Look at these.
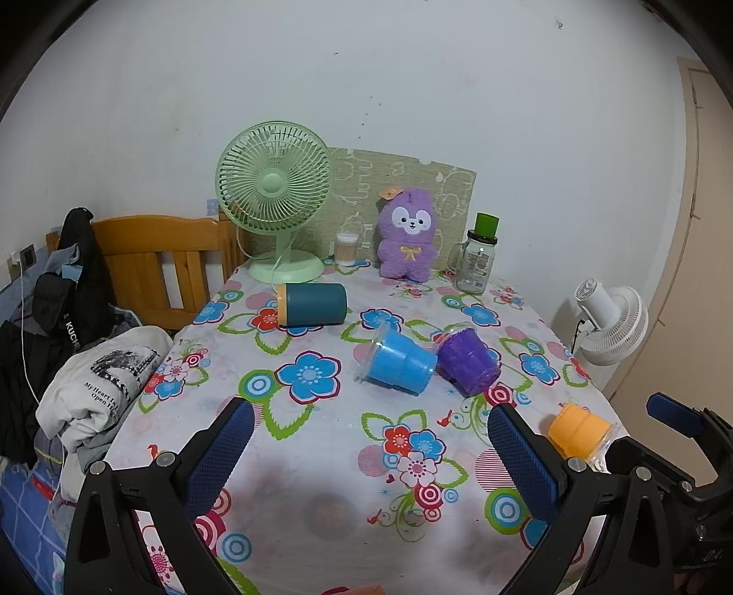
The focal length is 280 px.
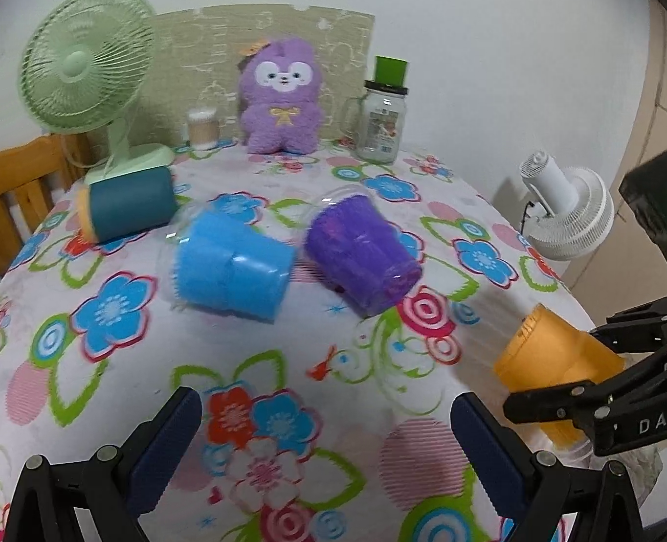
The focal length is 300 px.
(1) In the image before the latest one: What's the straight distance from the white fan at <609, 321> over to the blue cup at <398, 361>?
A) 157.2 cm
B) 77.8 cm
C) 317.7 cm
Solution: B
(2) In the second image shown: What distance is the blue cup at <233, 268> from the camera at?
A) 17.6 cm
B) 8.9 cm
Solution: A
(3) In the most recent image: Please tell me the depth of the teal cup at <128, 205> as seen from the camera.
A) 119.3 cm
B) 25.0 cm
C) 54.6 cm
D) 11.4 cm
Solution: B
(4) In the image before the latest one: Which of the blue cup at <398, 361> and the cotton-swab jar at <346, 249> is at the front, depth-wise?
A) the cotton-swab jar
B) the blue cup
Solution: B
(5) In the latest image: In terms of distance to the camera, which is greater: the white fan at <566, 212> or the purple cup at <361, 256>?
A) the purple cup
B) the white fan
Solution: B
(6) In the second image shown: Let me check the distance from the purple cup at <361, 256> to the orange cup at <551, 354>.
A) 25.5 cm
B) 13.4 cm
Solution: B
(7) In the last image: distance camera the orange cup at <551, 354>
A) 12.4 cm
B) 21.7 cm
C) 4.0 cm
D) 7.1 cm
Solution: A
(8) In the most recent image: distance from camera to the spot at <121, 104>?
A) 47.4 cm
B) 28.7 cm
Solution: B
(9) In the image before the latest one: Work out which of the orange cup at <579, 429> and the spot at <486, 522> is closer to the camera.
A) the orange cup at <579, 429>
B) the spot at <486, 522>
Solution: B
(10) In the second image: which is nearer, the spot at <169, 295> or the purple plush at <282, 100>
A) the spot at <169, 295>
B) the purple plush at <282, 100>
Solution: A
